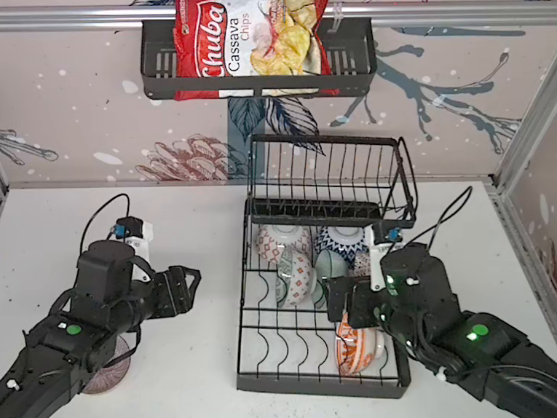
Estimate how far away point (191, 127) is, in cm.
117.2
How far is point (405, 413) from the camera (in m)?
0.883
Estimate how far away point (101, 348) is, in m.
0.599
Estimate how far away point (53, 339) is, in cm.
58.4
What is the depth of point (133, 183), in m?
1.259
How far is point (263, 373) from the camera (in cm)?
92.0
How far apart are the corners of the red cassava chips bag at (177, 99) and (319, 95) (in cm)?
24.5
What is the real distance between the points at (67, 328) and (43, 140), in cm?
70.8
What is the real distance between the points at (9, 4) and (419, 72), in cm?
78.9
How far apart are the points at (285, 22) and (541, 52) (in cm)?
54.4
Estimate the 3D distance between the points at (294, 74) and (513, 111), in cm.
55.0
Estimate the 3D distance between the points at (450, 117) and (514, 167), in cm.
21.9
